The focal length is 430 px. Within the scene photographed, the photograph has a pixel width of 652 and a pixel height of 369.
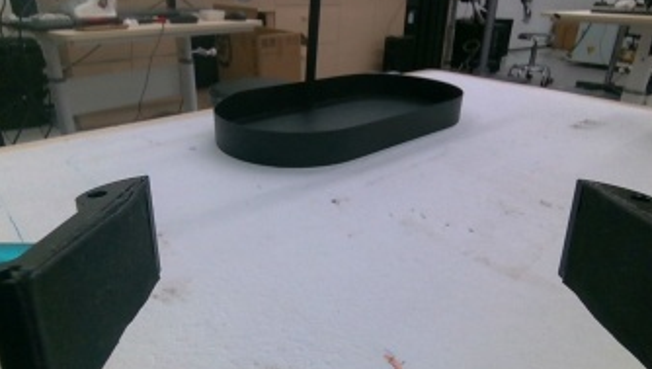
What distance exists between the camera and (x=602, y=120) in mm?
521

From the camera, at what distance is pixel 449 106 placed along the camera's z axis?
445 mm

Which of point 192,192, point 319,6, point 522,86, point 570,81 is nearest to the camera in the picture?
point 192,192

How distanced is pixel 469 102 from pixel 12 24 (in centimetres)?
150.8

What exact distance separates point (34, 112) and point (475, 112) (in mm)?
2622

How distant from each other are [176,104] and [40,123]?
88.7 centimetres

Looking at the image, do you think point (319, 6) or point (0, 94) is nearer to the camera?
point (319, 6)

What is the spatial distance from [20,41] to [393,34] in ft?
8.934

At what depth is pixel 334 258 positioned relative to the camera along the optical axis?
0.235 metres

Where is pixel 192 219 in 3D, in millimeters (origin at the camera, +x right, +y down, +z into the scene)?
(-84, 22, 265)

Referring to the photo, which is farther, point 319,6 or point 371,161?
point 319,6

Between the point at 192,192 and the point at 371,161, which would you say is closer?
the point at 192,192

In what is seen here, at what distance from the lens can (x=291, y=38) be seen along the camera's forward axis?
242.8cm

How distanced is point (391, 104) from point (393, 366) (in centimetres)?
41.1

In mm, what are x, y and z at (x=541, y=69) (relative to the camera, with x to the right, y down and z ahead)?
(2087, -1117, 4099)

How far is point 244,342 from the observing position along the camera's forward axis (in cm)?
17.8

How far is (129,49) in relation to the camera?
2.057 metres

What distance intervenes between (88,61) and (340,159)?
1963 millimetres

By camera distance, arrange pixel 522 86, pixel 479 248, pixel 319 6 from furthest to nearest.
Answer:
pixel 522 86, pixel 319 6, pixel 479 248

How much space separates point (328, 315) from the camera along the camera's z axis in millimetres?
195

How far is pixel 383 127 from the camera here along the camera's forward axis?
1.242 ft

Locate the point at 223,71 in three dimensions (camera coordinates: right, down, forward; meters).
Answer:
(-0.633, -0.699, 2.581)

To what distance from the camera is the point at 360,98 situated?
554 millimetres
